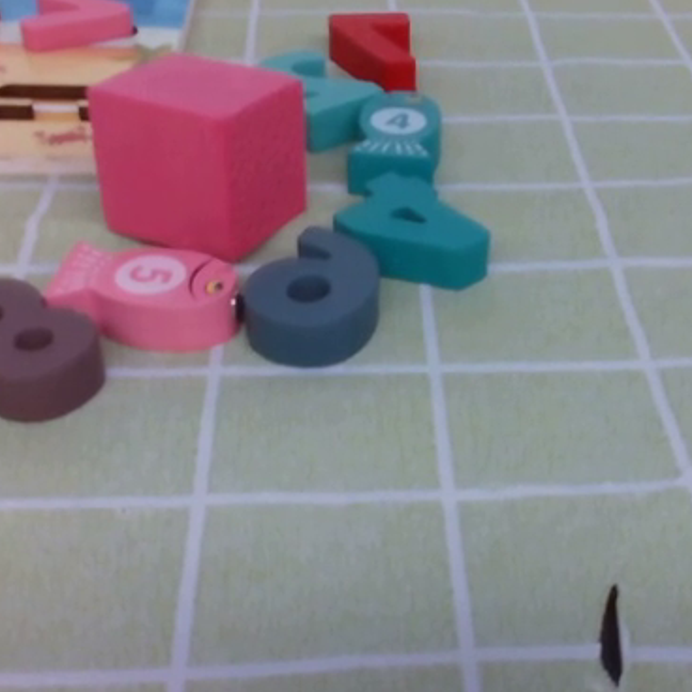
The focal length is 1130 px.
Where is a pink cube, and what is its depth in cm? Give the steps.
Pixel: (198, 138)
Endpoints: (94, 157), (305, 157)
Size in the image = 305 - 94 = 211 px
Actual size ≈ 5.2 cm
Depth = focal length × actual size / size in the image = 1130 × 5.2 / 211 = 27.8 cm
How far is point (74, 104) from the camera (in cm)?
33.8
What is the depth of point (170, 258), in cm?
27.0
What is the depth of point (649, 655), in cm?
20.5
